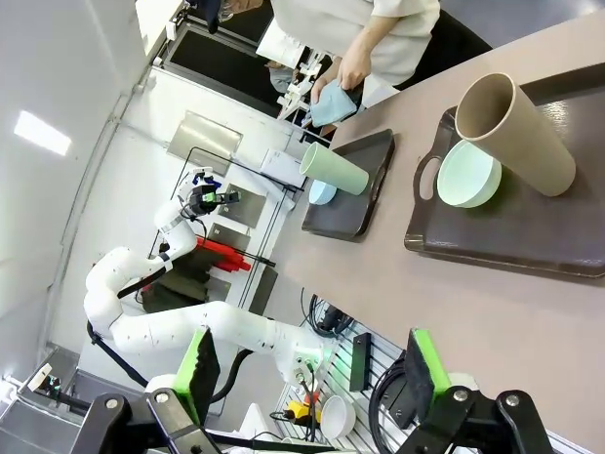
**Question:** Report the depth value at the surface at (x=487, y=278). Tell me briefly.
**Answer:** Roughly 434 millimeters from the viewpoint.

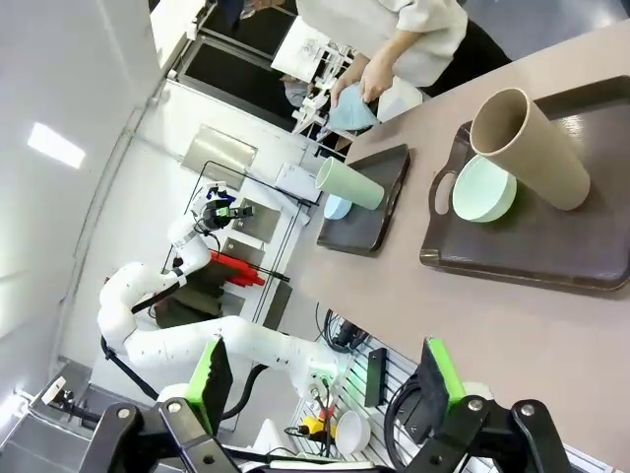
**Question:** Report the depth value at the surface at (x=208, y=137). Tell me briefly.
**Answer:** Roughly 4144 millimeters from the viewpoint.

